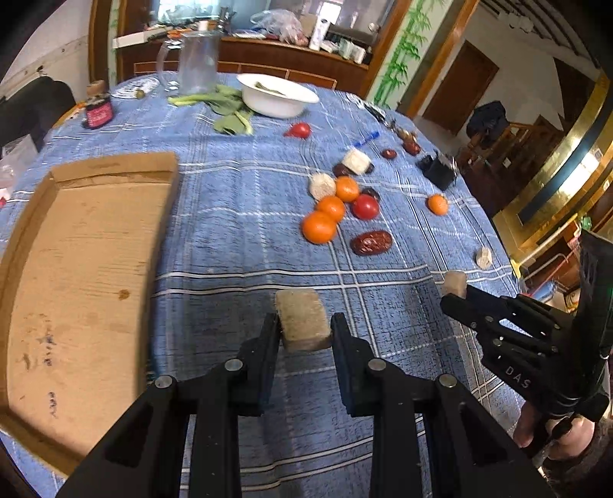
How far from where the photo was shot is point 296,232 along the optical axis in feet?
0.777

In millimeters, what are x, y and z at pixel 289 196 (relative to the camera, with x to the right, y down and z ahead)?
(-19, -70, 261)

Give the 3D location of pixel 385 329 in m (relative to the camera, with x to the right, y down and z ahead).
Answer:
(0.075, 0.067, 0.204)

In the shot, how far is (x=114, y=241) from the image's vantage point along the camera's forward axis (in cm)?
17.0

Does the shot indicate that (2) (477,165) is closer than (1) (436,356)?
No

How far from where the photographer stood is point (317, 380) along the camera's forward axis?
0.164 meters

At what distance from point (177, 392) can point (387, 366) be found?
0.074m

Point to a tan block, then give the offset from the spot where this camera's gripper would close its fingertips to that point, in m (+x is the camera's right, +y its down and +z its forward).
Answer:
[303,320], offset (-0.001, -0.006, -0.026)

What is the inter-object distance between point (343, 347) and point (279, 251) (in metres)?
0.141

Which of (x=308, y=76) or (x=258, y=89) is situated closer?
(x=258, y=89)

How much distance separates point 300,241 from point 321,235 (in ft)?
0.075

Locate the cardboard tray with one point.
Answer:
(77, 268)

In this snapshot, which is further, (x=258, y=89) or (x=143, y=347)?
(x=258, y=89)

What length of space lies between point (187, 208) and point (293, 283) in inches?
5.19

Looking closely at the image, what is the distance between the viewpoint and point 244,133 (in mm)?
312

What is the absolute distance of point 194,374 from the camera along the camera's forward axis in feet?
0.463

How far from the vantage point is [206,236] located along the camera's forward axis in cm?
20.2

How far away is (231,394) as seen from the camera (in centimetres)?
6.4

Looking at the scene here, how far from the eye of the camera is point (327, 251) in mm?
235
